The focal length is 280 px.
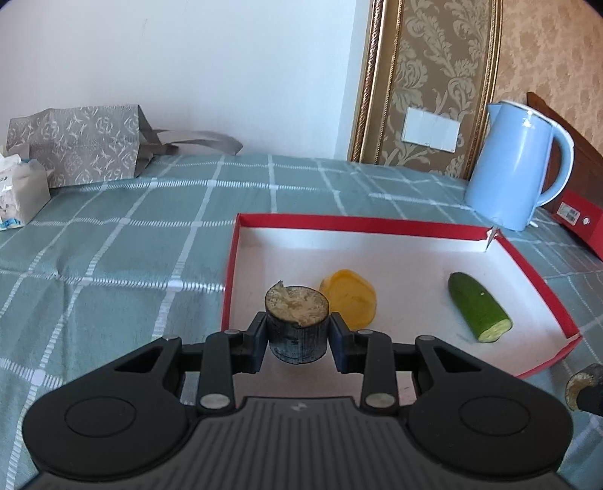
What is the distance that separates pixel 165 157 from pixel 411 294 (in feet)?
1.564

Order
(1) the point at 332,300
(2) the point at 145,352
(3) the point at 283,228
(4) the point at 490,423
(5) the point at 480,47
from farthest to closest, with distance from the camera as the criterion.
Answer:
(5) the point at 480,47
(3) the point at 283,228
(1) the point at 332,300
(2) the point at 145,352
(4) the point at 490,423

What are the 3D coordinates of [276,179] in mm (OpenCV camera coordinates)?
(-33, -110, 423)

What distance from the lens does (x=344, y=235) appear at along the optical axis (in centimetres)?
27.5

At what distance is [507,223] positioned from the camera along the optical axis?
0.416m

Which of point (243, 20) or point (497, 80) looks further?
point (497, 80)

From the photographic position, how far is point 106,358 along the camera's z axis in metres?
0.146

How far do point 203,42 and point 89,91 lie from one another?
332 millimetres

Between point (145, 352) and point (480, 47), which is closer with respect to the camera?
point (145, 352)

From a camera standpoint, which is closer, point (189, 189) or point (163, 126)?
point (189, 189)

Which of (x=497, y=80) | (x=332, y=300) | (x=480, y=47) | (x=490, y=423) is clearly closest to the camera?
(x=490, y=423)

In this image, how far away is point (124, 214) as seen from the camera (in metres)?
0.294

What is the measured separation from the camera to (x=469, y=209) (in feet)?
1.495

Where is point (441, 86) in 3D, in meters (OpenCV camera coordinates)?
(0.360, -0.415, 0.555)

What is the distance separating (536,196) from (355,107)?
1.438 feet

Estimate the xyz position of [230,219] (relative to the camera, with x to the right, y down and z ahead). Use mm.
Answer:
(-77, -37, 312)

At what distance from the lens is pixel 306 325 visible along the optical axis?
0.126 m

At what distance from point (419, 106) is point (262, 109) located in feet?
1.272

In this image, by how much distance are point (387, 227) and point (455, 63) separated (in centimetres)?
60.3

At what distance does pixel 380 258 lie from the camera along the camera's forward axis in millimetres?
272

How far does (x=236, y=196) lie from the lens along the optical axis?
363 mm

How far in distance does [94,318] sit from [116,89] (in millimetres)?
658

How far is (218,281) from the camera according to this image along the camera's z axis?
22.5cm
